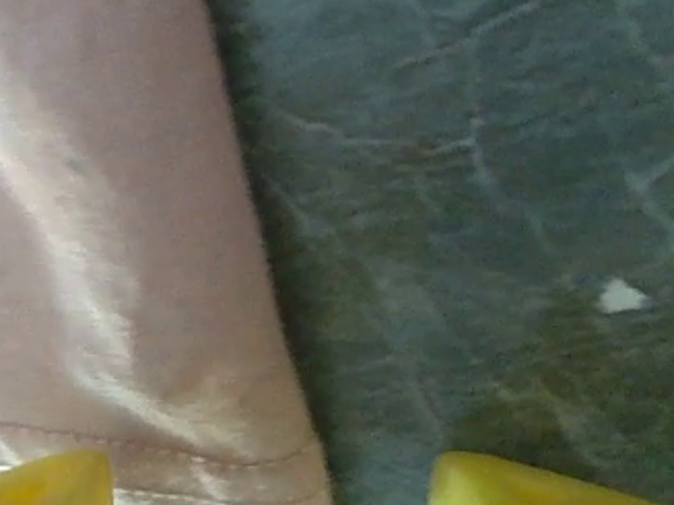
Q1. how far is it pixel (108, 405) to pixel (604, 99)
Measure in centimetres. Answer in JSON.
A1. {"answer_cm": 6.1}

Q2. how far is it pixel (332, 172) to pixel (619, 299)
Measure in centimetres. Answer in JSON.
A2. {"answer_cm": 2.8}

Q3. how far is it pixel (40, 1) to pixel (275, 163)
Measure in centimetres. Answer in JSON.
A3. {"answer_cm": 2.6}

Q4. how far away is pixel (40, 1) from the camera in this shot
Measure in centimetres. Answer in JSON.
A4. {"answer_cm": 6.4}

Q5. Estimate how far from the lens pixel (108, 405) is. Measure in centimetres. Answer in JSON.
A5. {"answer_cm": 9.0}

